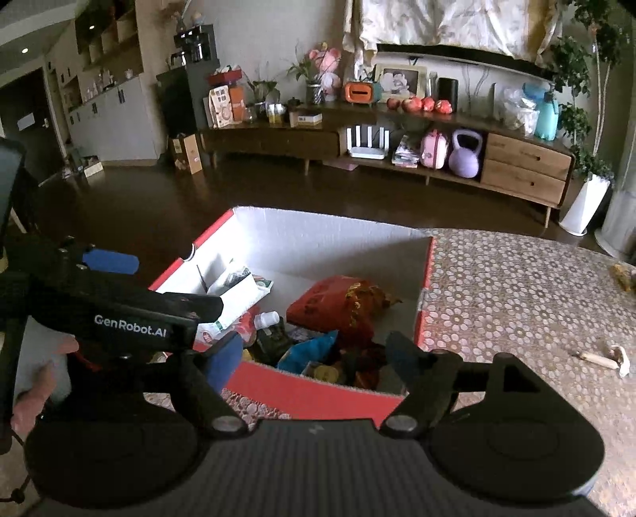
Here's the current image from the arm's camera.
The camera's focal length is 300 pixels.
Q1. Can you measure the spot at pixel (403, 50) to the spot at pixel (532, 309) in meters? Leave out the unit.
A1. 1.72

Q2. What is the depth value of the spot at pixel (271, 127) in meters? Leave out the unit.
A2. 1.82

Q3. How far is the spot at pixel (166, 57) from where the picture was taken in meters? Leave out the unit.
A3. 1.98

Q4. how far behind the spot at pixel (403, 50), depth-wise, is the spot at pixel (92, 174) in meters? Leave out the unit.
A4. 1.64

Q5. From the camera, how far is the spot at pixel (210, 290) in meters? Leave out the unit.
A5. 0.35

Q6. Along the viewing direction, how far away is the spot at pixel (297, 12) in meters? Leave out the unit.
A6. 1.51

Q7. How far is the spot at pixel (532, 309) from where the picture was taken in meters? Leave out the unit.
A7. 0.36

